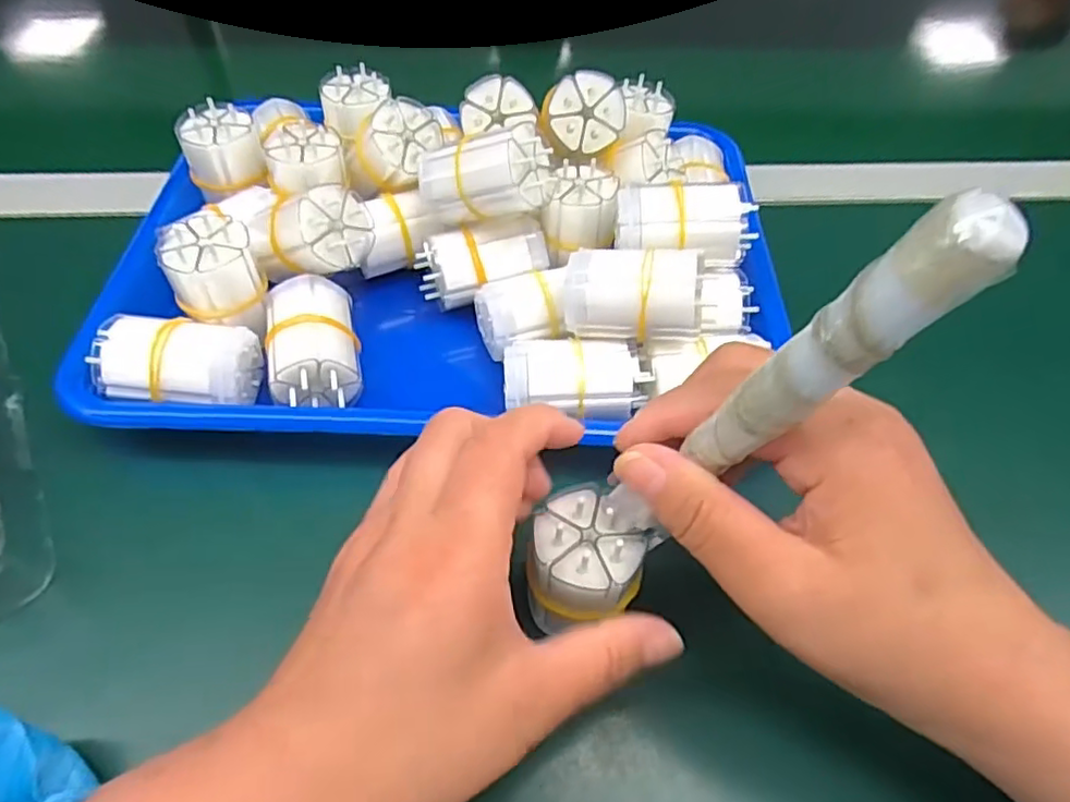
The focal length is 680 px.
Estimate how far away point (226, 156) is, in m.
0.35
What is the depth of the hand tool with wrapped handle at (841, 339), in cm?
17.8
